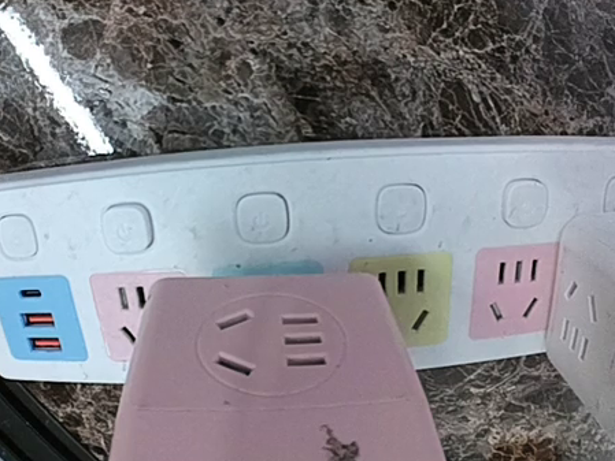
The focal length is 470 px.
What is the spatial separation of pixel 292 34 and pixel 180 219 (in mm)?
73

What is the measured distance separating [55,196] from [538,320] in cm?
16.9

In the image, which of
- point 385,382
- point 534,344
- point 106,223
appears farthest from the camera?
point 534,344

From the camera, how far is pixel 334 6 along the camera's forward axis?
0.487 feet

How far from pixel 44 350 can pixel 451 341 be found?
0.145m

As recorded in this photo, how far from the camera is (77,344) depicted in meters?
0.148

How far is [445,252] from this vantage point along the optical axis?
0.473 feet

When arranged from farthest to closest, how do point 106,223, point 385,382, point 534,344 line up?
point 534,344, point 106,223, point 385,382

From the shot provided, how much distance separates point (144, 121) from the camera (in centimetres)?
15.7

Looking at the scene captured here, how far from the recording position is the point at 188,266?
14.1cm

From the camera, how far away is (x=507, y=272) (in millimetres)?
147

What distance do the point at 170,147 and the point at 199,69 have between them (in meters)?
0.029

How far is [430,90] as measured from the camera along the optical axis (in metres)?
0.158

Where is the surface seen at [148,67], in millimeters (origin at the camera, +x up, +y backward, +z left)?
(57, -151, 55)

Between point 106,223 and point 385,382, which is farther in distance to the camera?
point 106,223

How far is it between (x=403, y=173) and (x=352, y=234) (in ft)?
0.078

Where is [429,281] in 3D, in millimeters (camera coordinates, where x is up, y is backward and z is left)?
(-16, -147, -39)

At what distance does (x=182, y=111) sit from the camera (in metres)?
0.157

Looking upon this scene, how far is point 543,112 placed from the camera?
162 millimetres

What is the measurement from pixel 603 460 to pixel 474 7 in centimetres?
25.9

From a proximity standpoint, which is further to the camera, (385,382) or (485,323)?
(485,323)

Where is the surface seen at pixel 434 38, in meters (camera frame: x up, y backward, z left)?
(0.067, -0.153, -0.046)
